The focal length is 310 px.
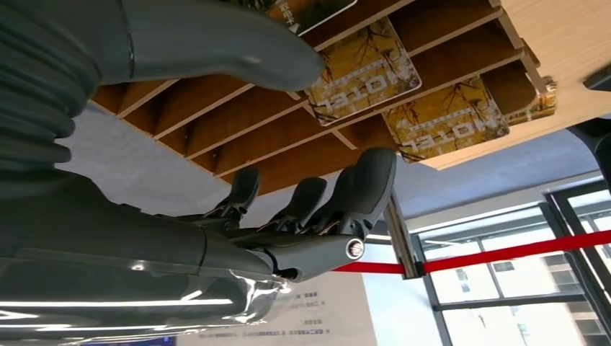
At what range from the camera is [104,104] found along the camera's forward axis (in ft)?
0.664

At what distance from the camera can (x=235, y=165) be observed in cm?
24.2
